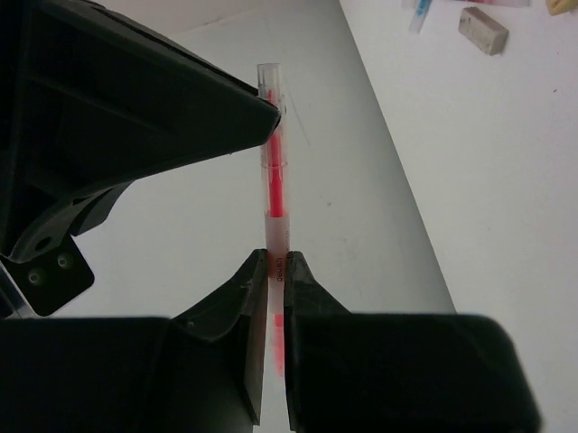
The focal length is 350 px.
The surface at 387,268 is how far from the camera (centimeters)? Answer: Somewhere near 64.4 centimetres.
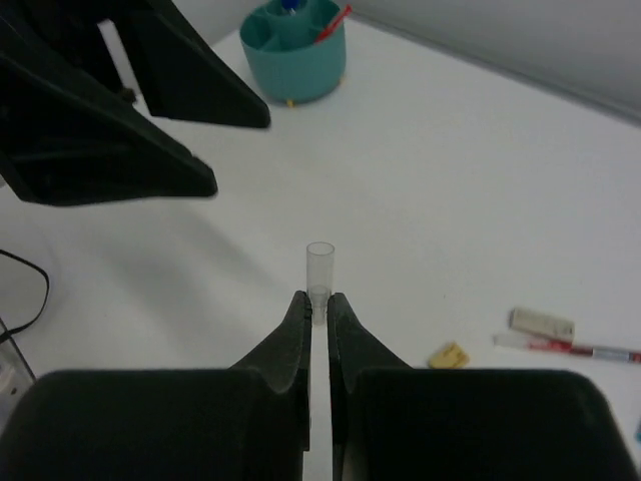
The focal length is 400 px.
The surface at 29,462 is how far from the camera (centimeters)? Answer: Somewhere near 3.0 centimetres.
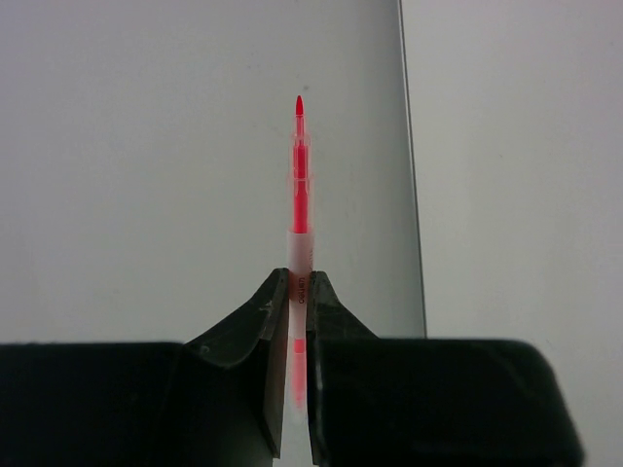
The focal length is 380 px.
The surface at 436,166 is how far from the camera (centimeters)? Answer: Somewhere near 48.5 centimetres.
